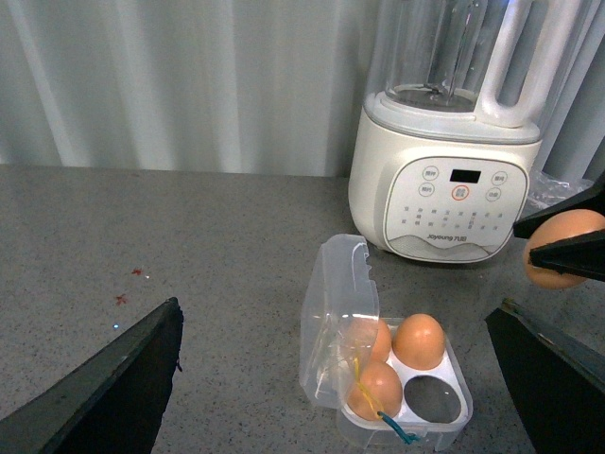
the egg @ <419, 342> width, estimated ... 4 cm.
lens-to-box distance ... 23 cm.
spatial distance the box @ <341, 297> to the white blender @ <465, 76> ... 39 cm.
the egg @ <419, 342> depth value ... 31 cm.
